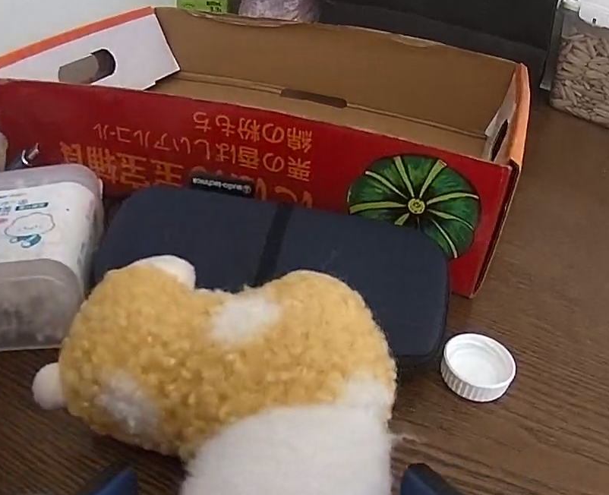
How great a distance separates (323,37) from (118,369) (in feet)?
1.217

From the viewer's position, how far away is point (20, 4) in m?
0.967

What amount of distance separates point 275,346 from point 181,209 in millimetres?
107

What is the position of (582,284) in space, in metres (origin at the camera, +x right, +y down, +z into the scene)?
(0.154, 0.015, 0.287)

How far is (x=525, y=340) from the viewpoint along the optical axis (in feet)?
0.797

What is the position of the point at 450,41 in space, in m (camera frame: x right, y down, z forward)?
(0.160, -0.230, 0.579)

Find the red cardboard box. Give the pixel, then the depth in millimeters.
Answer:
(272, 156), 260 millimeters

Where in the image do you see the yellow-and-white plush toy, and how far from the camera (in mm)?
[241, 391], 140 mm

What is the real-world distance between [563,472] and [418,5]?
52.8 centimetres

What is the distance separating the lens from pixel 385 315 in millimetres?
207

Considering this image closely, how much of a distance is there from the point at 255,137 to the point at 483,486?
0.578 ft

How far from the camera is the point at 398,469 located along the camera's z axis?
0.180 meters

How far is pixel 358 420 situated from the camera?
13.6 cm

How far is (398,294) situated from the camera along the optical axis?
213 mm

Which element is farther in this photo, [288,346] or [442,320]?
[442,320]

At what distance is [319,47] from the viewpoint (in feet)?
1.490

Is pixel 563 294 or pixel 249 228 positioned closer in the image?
pixel 249 228

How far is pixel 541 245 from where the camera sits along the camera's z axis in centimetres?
31.5

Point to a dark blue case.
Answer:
[295, 262]

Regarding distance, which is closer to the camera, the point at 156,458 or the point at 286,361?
the point at 286,361
